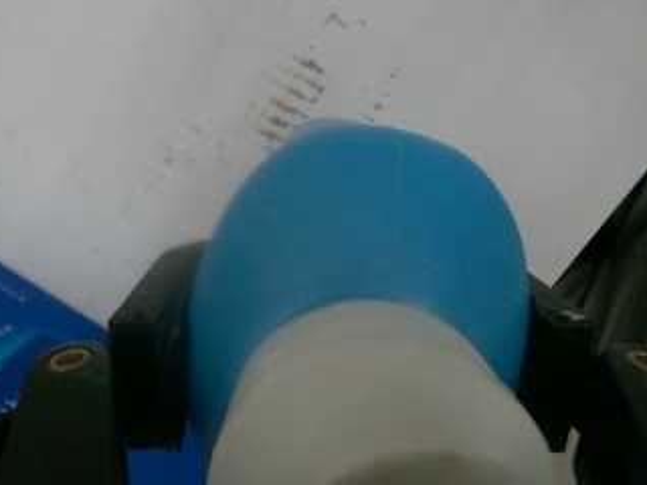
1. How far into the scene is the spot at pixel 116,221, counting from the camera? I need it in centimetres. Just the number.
32.9
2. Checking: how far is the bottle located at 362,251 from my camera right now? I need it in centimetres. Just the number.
7.6
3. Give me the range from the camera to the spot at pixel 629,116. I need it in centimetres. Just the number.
32.2
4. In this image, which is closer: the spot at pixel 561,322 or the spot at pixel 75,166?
spot at pixel 561,322
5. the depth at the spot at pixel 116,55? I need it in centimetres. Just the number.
30.4
